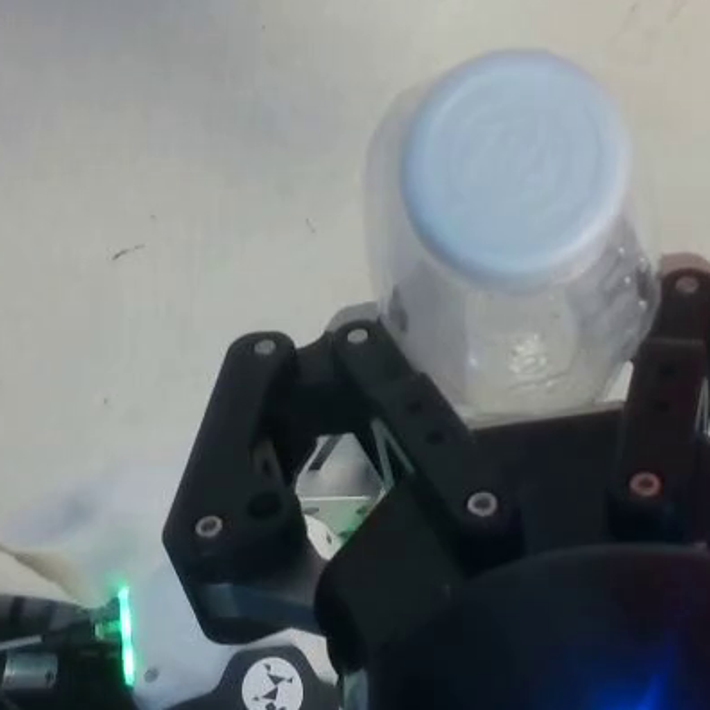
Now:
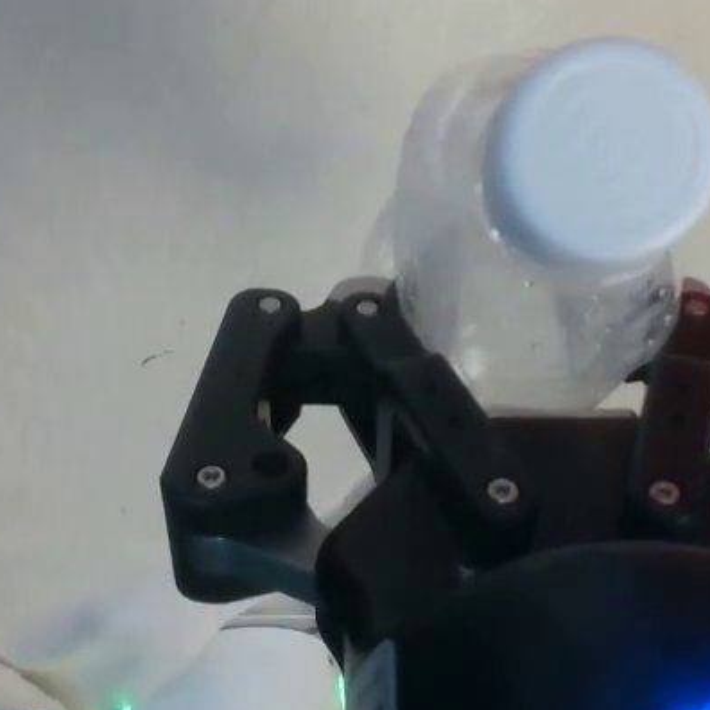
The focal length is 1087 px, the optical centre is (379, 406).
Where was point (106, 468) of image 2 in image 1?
[84, 362]
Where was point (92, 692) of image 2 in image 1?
[89, 574]
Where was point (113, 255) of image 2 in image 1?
[70, 146]
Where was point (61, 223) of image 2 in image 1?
[8, 112]
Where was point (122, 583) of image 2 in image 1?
[112, 471]
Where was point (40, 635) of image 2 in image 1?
[32, 520]
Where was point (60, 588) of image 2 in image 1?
[48, 477]
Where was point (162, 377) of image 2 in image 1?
[135, 271]
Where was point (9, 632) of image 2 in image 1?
[0, 517]
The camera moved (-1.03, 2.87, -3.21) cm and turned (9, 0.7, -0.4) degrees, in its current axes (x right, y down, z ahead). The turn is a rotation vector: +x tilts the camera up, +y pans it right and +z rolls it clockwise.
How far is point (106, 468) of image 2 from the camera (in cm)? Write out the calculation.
Match in image 1: (84, 362)
Lens distortion: small
With the camera's turn undone = (84, 362) rotated by (-9, -0.7, 0.4) degrees = (68, 531)
Disparity in y = 531 - 468 = 63 px
Pixels from centre = 531 - 406 = 125 px
Depth = (focal length · move down - pixels from centre · move ahead) / disparity = (1087 · 2.87 - 125 · (-3.21)) / 63 = (3119.69 - (-401.25)) / 63 = 3520.94 / 63 = 55.9 cm
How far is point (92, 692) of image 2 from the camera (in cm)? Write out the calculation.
Match in image 1: (89, 574)
Lens distortion: small
With the camera's turn undone = (89, 574) rotated by (-9, -0.7, 0.4) degrees = (62, 753)
Disparity in y = 753 - 692 = 61 px
Pixels from centre = 753 - 406 = 347 px
Depth = (focal length · move down - pixels from centre · move ahead) / disparity = (1087 · 2.87 - 347 · (-3.21)) / 61 = (3119.69 - (-1113.87)) / 61 = 4233.56 / 61 = 69.4 cm
